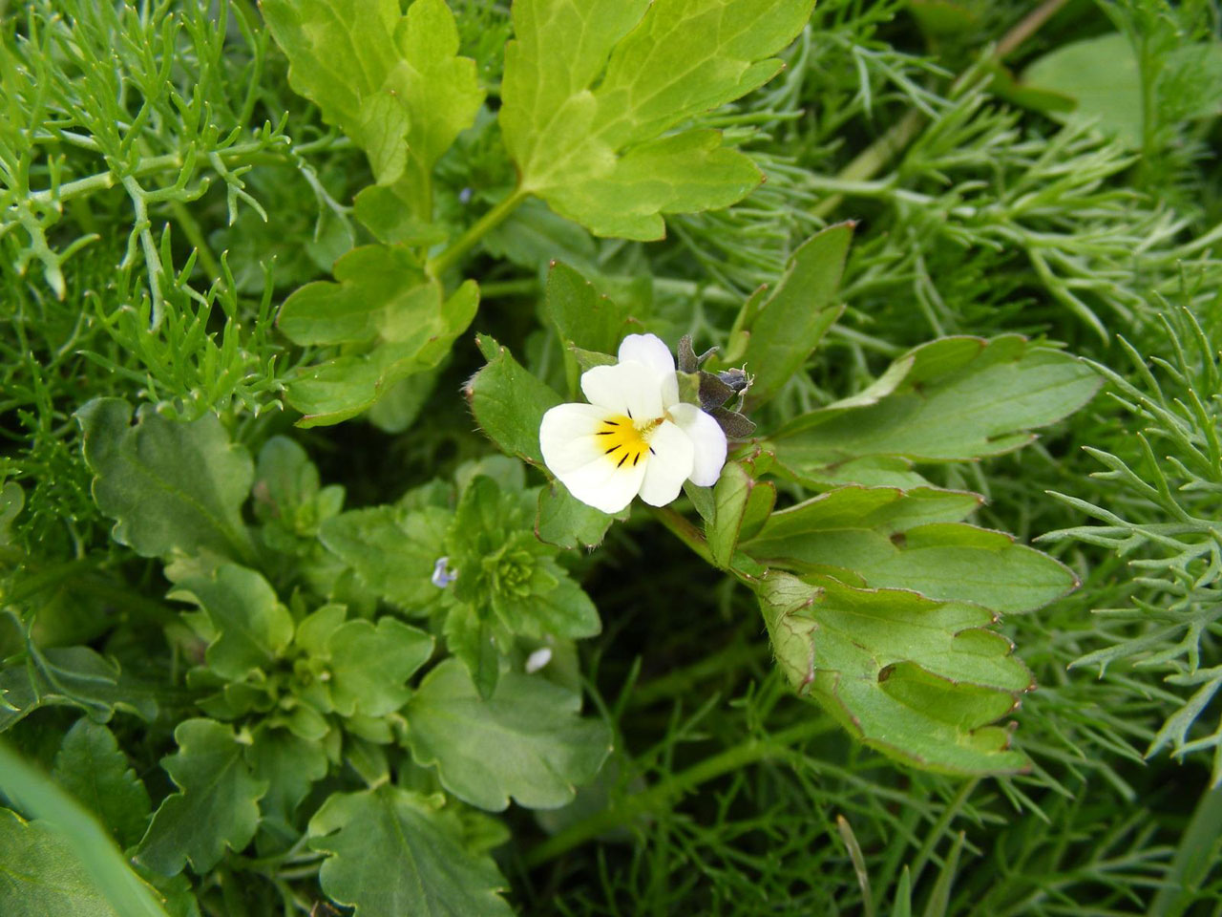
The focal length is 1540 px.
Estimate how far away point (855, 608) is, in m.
0.135
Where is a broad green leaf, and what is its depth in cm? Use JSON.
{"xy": [935, 411], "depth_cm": 15.2}
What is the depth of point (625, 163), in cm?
15.1
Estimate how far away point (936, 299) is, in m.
0.179
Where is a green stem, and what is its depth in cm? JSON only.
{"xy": [677, 787], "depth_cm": 17.0}
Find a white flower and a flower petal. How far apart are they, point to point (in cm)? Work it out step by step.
White flower: pixel (632, 432), depth ≈ 13.5 cm
Flower petal: pixel (587, 458), depth ≈ 13.4 cm
Offset in the image plane ≈ 0.5 cm
Depth offset = 13.5 - 13.4 = 0.1 cm
Distance = sqrt(offset in the image plane^2 + depth offset^2) = sqrt(0.5^2 + 0.1^2) = 0.5 cm
